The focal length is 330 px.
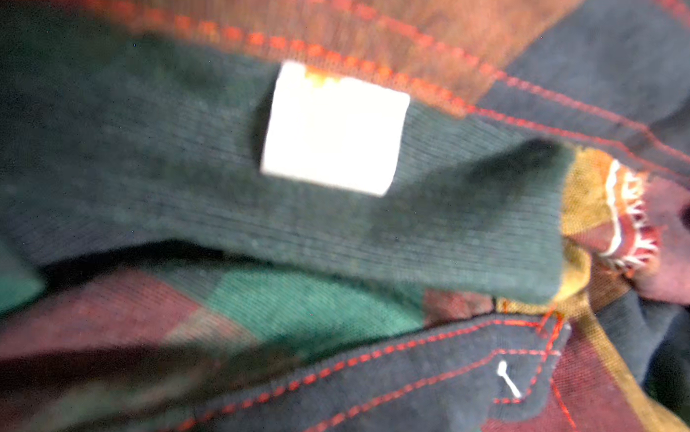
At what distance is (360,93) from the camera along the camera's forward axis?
0.060 m

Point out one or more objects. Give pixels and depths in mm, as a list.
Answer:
- white tag (334,129): 60 mm
- dark plaid shirt (356,233): 63 mm

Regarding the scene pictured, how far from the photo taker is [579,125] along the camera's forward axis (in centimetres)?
7.4

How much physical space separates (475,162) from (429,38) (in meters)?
0.025

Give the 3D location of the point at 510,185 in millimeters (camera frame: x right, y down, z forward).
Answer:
(33, -6, 72)

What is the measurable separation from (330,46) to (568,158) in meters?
0.055

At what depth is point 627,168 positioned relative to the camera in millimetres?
89

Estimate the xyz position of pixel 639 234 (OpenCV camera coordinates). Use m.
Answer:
(0.075, 0.005, 0.093)

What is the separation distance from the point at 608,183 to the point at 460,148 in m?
0.043

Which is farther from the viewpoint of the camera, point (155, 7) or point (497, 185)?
point (497, 185)

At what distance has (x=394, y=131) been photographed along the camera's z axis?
0.063 m

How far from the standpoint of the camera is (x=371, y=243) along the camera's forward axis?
6.3 centimetres

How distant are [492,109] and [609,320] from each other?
0.241 ft

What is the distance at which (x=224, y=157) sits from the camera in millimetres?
57

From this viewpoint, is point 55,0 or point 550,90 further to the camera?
point 550,90

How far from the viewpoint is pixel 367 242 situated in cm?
6.3

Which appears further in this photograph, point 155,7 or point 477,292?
point 477,292

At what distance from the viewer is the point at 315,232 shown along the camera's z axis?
0.197 feet
